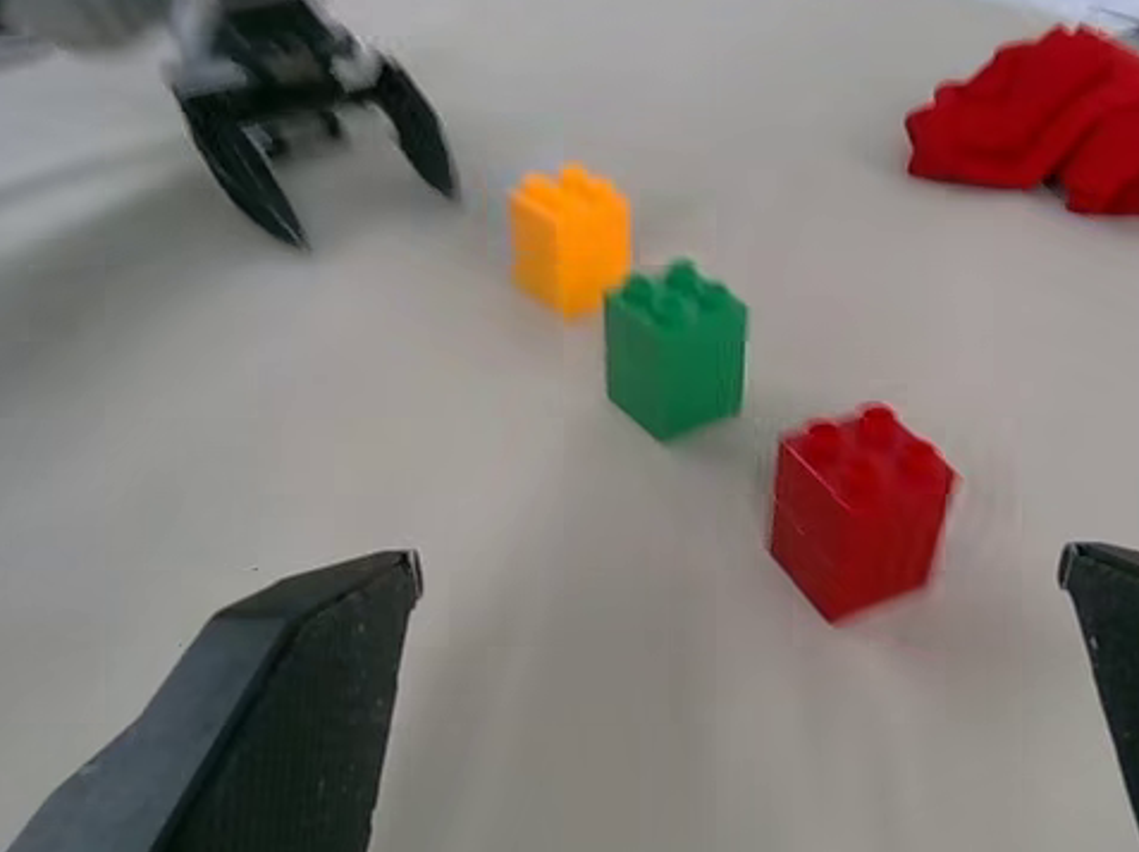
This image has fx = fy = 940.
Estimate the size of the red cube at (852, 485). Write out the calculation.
True span ≈ 4.6 cm
Edge pixels: (825, 419), (898, 595)
Span in pixels = √((898 − 825)² + (595 − 419)²) = 191 px
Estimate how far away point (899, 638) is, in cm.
22.3
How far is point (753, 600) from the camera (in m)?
0.233
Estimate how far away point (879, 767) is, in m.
0.194
